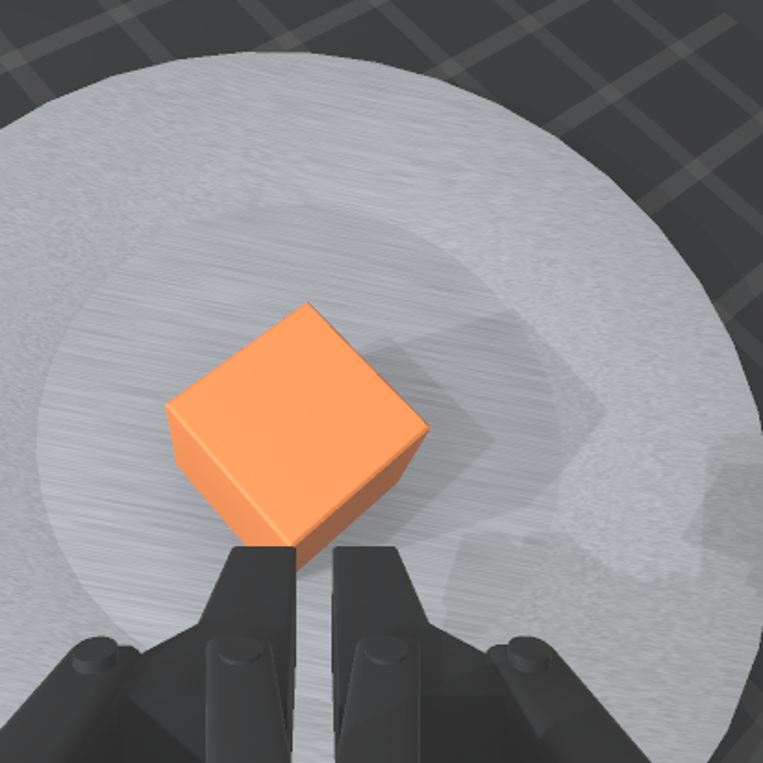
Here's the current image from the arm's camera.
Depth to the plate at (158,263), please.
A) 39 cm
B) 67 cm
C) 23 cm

C)

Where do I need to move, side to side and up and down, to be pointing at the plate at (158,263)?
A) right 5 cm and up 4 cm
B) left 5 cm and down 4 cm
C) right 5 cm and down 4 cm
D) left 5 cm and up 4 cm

D)

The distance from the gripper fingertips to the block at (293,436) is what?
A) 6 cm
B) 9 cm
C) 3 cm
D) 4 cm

A)

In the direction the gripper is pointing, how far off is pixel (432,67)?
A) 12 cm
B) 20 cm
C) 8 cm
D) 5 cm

B)

